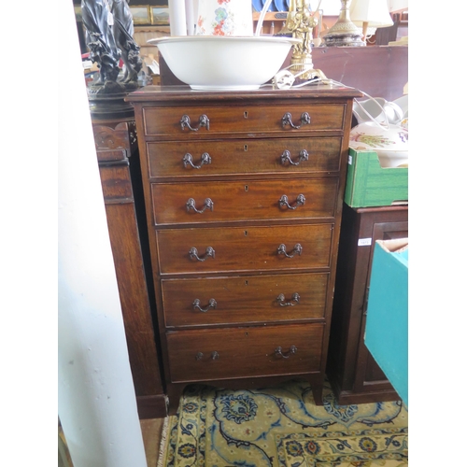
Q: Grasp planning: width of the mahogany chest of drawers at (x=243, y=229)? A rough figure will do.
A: 0.6 meters.
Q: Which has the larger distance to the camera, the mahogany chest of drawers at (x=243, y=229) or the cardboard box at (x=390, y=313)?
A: The mahogany chest of drawers.
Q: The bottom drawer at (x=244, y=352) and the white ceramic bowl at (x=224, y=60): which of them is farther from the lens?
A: The bottom drawer.
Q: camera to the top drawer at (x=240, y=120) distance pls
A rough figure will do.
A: 1.6 meters.
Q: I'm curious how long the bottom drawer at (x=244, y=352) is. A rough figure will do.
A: 0.5 meters.
